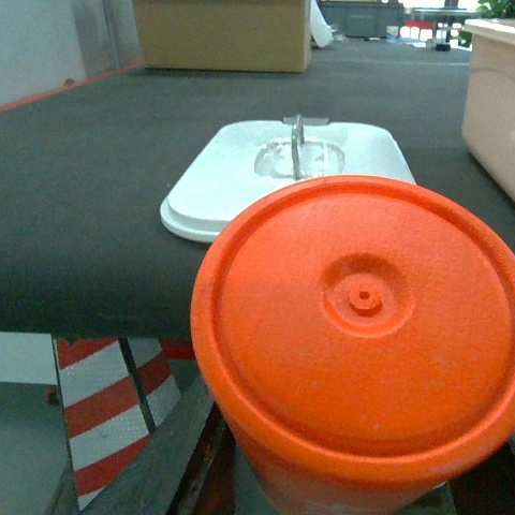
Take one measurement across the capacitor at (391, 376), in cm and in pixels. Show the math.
Actual size ≈ 4.7 cm
Edges: (290, 186), (447, 481)
Size in pixels = √((447 − 290)² + (481 − 186)²) = 334 px
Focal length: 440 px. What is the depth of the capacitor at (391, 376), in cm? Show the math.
Depth = focal length × actual size / size in pixels = 440 × 4.7 / 334 = 6.2 cm
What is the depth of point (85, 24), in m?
1.111
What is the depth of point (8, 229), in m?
0.376
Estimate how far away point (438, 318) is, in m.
0.061
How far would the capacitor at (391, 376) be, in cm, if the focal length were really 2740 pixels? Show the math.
Depth = focal length × actual size / size in pixels = 2740 × 4.7 / 334 = 38.6 cm
